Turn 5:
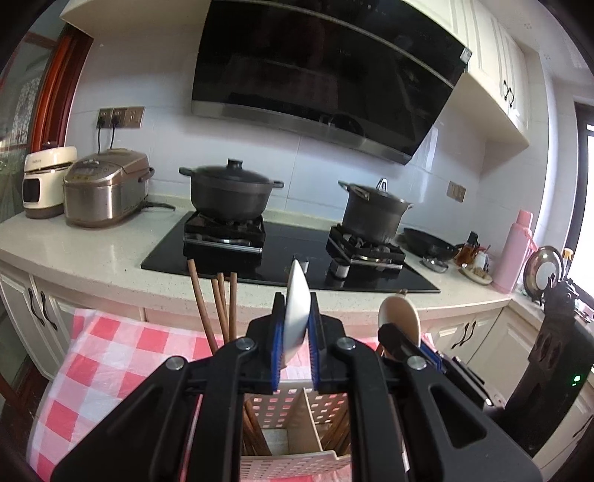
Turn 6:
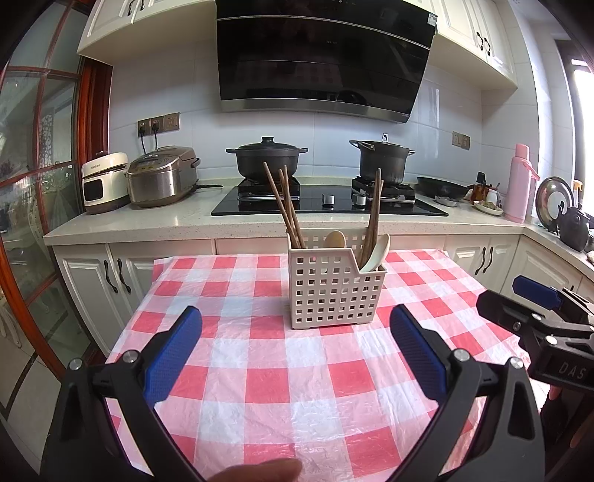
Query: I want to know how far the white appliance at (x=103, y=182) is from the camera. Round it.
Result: 26 inches
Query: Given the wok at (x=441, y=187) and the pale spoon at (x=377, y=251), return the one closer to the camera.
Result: The pale spoon
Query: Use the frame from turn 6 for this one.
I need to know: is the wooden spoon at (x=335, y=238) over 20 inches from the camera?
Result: No
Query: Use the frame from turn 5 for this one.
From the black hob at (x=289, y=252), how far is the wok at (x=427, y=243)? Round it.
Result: 26 inches
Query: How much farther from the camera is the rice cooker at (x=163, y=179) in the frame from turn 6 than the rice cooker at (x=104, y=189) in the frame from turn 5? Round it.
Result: 10 inches
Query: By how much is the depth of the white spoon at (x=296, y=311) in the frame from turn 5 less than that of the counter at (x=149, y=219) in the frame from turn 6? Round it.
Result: 20 inches
